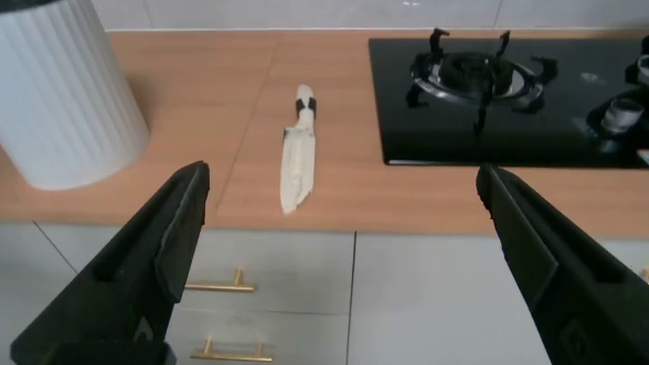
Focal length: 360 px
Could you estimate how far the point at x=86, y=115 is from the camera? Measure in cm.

~40 centimeters

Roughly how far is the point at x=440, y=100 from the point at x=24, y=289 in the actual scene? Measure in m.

~0.71 meters

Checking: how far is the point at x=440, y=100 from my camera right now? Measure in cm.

~55 centimeters

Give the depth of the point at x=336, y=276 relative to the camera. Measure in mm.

~497 millimeters

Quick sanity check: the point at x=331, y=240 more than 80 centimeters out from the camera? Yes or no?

no

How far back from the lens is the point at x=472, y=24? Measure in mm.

~811 millimeters

